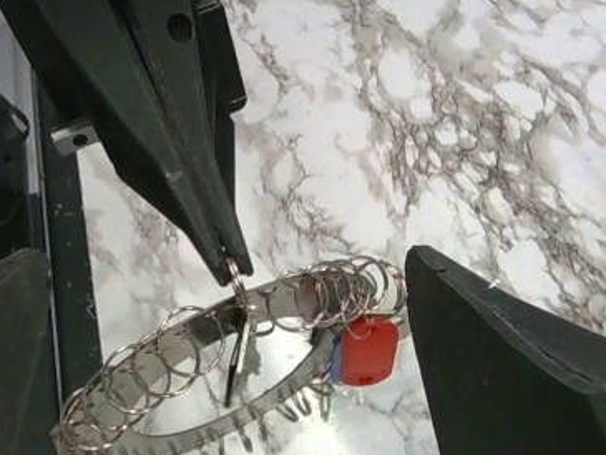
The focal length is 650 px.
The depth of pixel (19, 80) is 70 cm.
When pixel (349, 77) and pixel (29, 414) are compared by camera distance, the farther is pixel (349, 77).
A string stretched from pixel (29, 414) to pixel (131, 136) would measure 37 cm.
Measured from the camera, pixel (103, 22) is 19 cm away.
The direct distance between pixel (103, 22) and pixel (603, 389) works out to 17 cm.
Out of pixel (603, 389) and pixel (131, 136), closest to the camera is pixel (603, 389).
